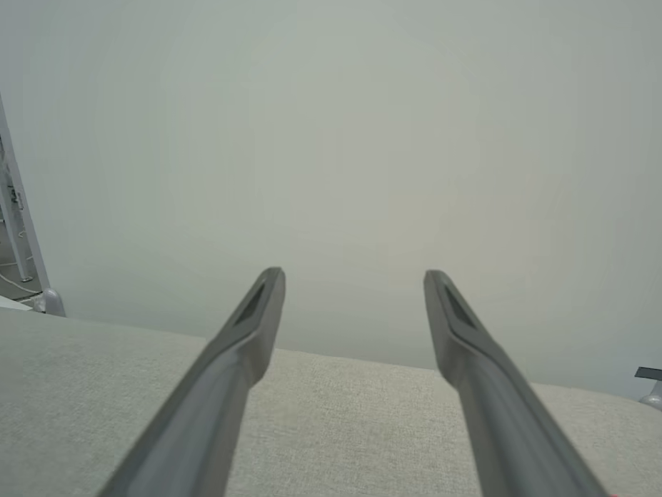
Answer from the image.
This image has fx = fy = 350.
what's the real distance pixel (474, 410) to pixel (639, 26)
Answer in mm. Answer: 535 millimeters
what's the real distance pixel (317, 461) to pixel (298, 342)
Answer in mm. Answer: 379 millimeters
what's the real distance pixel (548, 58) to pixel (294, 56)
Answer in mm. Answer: 325 millimeters
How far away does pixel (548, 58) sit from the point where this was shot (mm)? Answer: 413 millimeters
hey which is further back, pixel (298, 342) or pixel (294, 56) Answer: Pixel (298, 342)
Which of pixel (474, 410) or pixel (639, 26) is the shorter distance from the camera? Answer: Pixel (474, 410)
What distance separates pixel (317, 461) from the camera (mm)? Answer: 282 millimeters
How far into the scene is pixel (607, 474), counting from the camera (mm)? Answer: 282 millimeters
